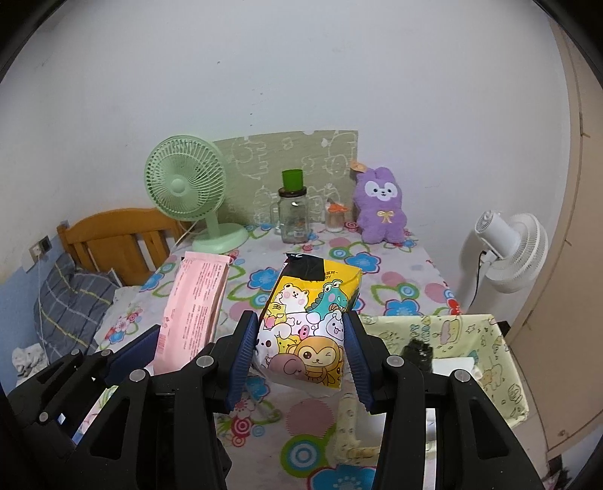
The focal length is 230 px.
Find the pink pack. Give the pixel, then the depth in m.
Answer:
[194,305], 0.127 m

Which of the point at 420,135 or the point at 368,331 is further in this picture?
the point at 420,135

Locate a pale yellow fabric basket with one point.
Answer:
[490,358]

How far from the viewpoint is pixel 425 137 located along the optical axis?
552 millimetres

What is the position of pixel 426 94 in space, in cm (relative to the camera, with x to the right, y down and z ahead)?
(37.4, -48.4, 47.7)

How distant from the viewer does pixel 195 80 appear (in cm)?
49.5

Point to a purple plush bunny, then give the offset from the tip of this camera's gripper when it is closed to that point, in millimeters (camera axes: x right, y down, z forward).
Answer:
[381,211], offset (207, -156, 431)

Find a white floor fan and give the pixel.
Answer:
(509, 249)

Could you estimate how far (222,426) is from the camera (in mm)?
226

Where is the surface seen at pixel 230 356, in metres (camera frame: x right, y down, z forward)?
(-0.027, 0.037, 0.081)

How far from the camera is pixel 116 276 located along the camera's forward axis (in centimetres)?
83.2

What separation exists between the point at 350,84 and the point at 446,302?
1.954 feet

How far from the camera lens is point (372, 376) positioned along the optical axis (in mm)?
70

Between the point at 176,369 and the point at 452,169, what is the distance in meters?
0.82

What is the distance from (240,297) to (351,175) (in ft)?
1.53

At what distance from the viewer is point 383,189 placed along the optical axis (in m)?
0.57

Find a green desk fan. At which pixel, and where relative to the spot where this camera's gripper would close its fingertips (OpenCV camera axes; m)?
[189,189], offset (-0.246, -0.190, 0.327)

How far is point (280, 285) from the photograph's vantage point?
0.13 meters

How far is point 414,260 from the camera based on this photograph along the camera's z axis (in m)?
0.51

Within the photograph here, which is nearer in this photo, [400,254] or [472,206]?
[400,254]

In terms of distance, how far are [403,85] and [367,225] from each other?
43.7 centimetres

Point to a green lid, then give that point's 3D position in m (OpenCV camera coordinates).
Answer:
[293, 180], at (-0.016, -0.187, 0.537)

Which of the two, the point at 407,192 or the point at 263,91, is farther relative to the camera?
the point at 407,192
